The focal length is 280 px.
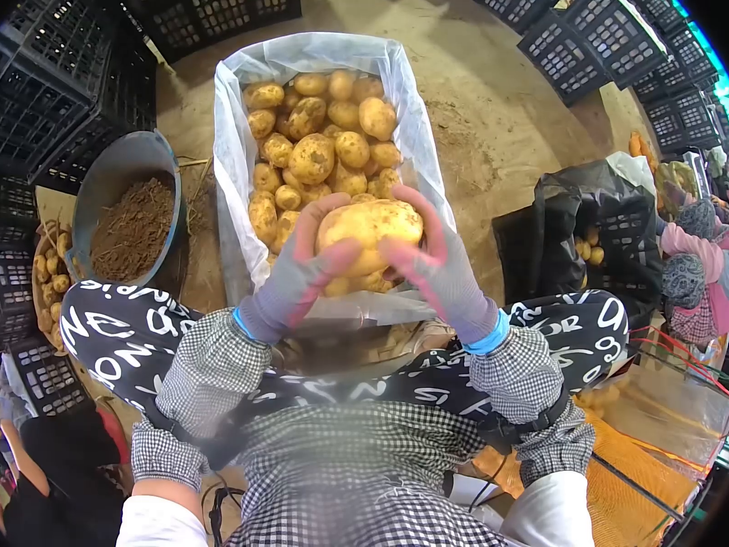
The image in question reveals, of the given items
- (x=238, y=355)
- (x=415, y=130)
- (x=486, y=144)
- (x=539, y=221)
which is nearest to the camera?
(x=238, y=355)

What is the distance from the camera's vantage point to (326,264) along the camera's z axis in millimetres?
245

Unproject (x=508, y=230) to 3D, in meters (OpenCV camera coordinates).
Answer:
(0.370, -0.111, 0.648)

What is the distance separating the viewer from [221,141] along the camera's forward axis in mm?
365

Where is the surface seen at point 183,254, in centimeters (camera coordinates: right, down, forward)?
(-47.7, -5.2, 63.2)

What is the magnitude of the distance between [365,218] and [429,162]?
0.707 feet

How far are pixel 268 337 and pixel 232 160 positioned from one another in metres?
0.28

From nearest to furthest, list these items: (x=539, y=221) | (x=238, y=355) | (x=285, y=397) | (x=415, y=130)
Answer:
(x=238, y=355) < (x=285, y=397) < (x=415, y=130) < (x=539, y=221)

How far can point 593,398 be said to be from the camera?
0.63 m

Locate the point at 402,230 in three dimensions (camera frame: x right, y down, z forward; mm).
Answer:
(34, -39, 252)

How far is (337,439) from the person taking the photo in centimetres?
31.9

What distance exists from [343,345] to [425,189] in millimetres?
426

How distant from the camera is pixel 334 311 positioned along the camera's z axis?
0.41m

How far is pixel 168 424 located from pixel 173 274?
1.795ft

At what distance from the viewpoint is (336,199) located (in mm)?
288

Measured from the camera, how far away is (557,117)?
79.4 cm

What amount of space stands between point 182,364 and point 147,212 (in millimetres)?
557

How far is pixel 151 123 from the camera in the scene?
60.6 centimetres

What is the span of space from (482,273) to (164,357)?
0.73m

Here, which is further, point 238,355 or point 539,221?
point 539,221

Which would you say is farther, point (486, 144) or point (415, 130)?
point (486, 144)

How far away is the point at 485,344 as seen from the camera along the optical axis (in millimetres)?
261
